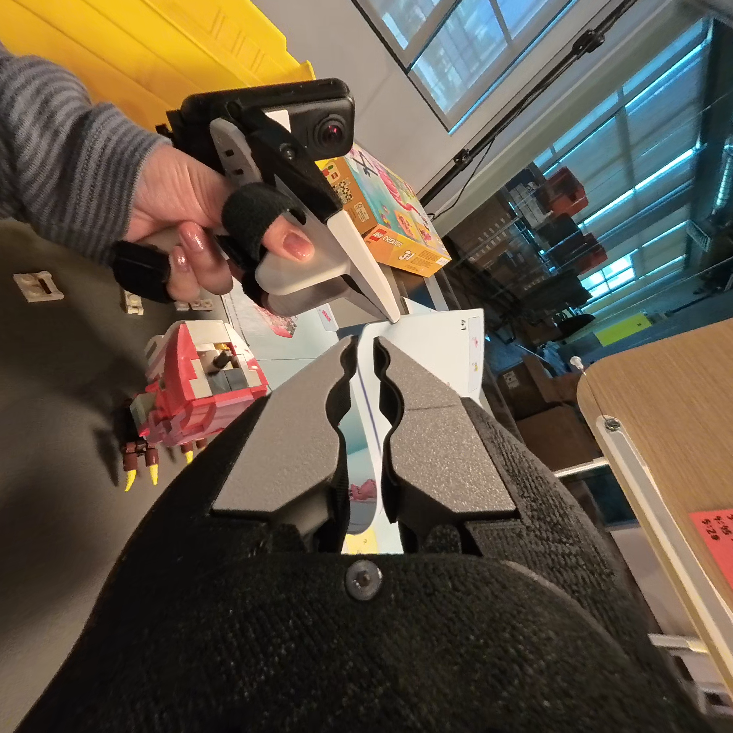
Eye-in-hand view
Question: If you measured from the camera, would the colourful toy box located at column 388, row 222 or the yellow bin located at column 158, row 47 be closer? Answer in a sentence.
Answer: Pretty sure it's the yellow bin.

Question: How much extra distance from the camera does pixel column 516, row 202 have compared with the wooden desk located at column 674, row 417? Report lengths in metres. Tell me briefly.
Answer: 3.023 metres, approximately.

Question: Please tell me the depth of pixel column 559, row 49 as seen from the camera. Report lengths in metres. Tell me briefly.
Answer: Around 2.596 metres.

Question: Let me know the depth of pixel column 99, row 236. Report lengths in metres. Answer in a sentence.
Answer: The depth is 0.153 metres.

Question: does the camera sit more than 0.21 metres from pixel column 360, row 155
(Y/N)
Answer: Y.

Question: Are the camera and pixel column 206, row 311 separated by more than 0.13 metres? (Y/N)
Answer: Y.

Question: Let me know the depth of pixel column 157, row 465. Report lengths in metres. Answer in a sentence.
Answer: The depth is 0.161 metres.

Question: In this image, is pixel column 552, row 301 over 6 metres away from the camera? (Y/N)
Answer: N.

